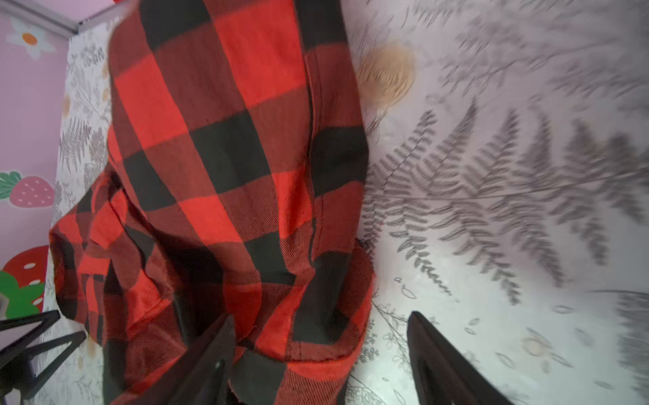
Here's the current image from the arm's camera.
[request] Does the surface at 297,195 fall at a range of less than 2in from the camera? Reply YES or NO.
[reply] NO.
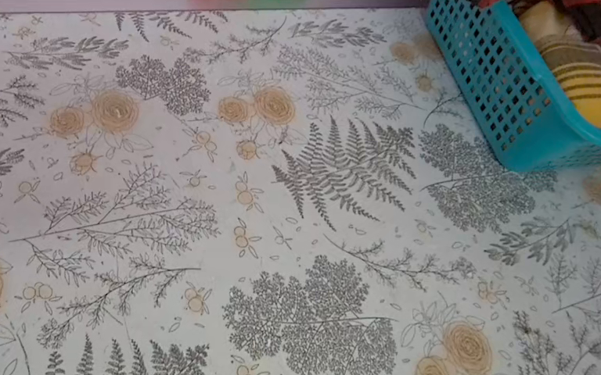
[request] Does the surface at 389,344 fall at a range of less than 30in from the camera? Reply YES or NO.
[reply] YES.
